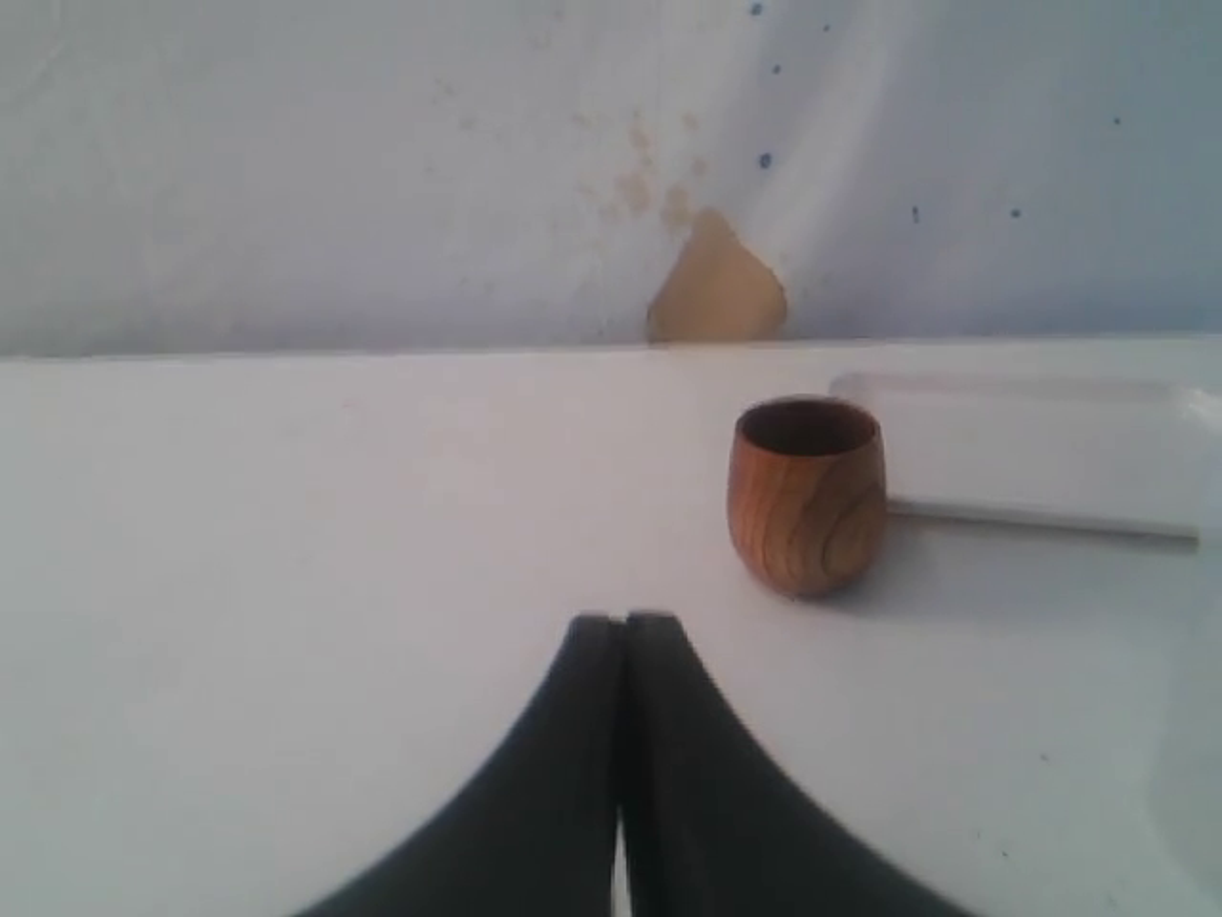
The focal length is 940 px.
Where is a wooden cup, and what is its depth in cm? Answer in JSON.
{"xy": [808, 478], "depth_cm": 39.5}
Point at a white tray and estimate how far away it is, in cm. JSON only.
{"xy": [1066, 453], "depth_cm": 53.4}
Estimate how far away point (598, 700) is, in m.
0.093
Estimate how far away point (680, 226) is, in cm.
67.5
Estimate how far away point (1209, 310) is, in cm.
70.2
